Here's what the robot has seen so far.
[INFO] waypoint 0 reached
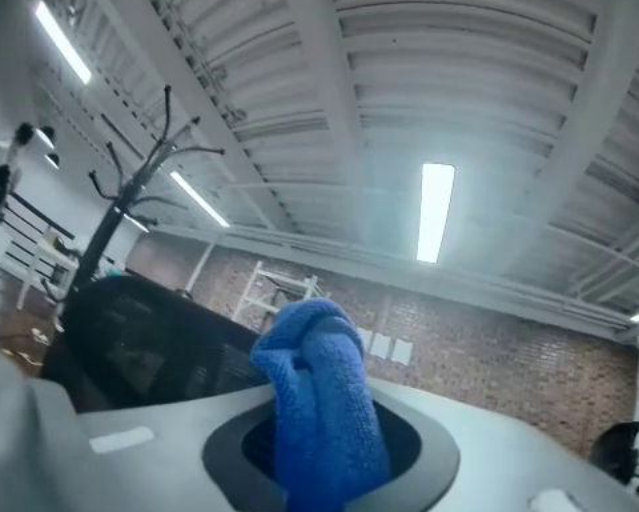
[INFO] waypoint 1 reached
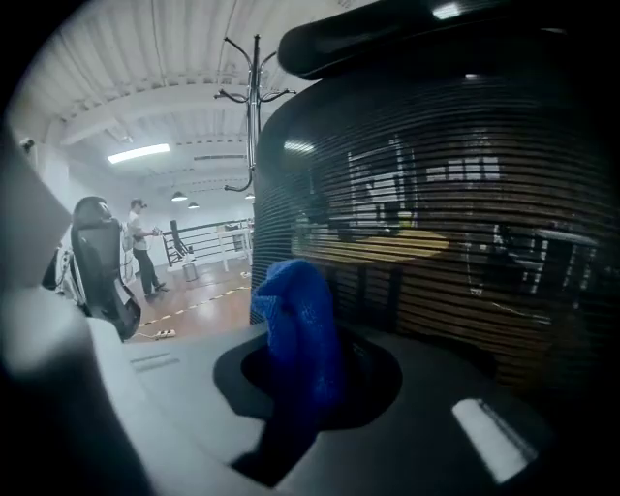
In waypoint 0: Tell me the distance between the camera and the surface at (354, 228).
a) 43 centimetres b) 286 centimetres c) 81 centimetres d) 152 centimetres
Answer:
b)
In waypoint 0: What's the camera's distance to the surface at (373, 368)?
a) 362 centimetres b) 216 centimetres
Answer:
b)
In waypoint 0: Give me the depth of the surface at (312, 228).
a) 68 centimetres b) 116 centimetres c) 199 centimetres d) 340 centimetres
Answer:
d)
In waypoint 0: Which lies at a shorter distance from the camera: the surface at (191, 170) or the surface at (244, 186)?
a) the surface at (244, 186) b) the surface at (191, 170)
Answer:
a)
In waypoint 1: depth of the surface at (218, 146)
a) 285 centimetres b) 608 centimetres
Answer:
a)
